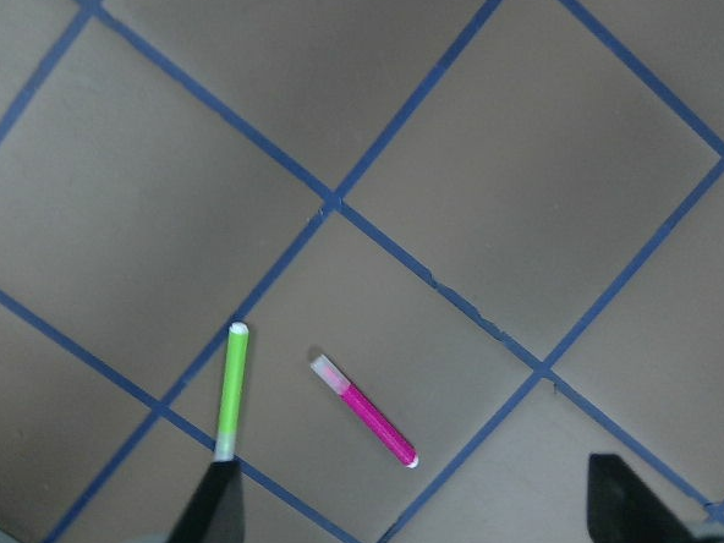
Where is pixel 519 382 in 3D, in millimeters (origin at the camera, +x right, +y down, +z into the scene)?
(140, 99, 508)

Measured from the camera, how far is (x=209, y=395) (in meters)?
0.502

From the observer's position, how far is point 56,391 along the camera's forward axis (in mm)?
497

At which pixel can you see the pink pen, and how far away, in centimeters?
[363,410], 50.0 centimeters

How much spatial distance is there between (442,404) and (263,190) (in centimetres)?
24.4

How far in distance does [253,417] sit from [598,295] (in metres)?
0.321

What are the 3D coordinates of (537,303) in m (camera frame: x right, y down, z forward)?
(0.152, 0.028, 0.493)

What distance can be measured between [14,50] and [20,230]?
141 millimetres

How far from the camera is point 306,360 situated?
498 millimetres

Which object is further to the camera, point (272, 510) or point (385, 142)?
point (272, 510)

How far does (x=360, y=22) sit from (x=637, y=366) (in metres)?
0.379

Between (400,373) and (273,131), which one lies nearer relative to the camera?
(273,131)

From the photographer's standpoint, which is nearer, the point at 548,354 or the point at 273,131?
the point at 273,131

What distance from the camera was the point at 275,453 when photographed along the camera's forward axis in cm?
51.6

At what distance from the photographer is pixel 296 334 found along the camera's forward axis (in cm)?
49.3

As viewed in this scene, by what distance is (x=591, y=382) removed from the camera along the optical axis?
0.509 meters

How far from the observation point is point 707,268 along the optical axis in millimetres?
490

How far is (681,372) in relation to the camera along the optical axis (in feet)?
1.672
